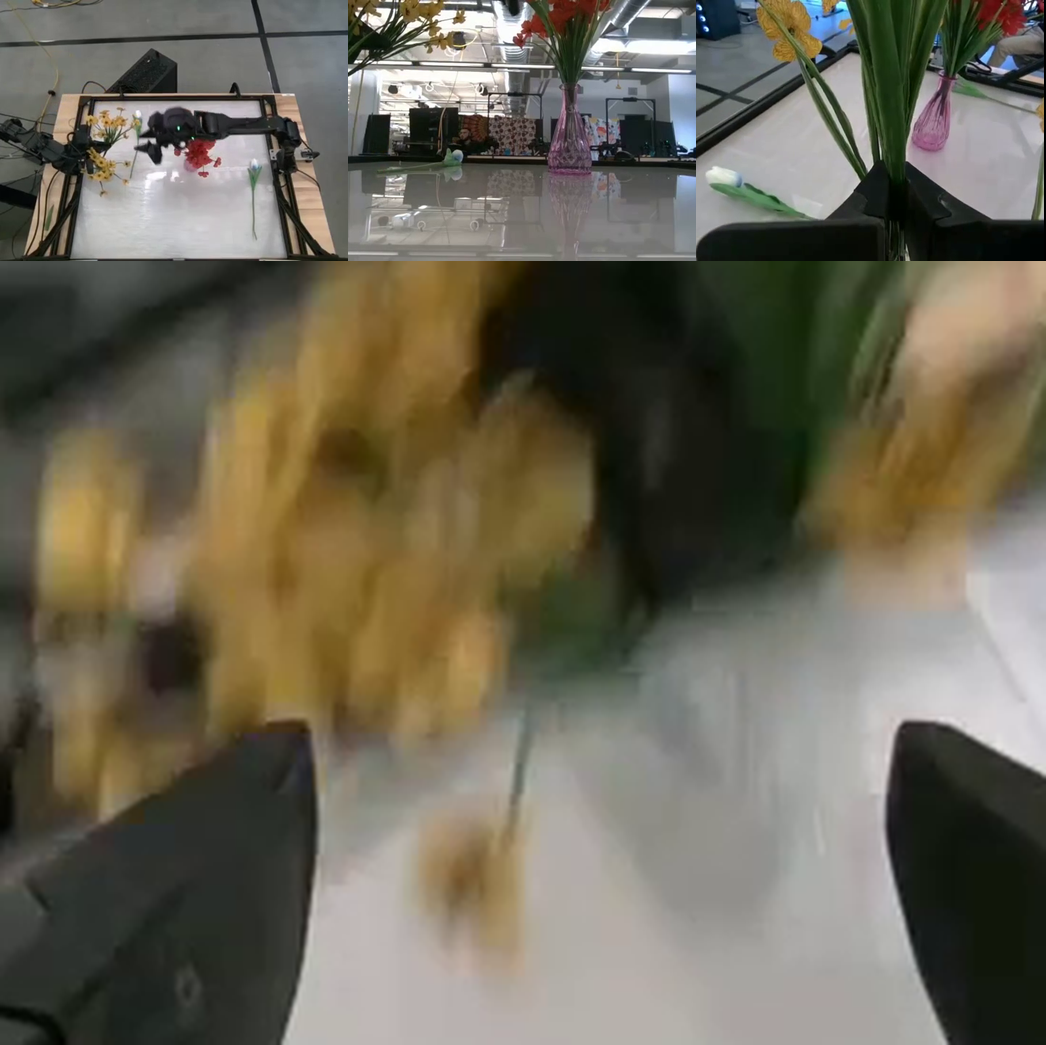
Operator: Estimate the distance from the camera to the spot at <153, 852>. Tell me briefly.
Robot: Estimated at 78 mm.
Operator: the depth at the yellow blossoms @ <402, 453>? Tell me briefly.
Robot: Maybe 254 mm.
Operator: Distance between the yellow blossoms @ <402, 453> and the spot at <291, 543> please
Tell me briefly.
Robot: I get 30 mm.
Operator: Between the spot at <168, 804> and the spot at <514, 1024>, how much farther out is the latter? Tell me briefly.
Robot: 367 mm farther.
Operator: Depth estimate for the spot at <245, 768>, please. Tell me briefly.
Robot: The spot at <245, 768> sits about 93 mm away.
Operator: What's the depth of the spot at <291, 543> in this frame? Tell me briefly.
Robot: Somewhere near 246 mm.
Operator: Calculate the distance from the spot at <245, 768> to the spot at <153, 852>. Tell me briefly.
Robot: ~16 mm
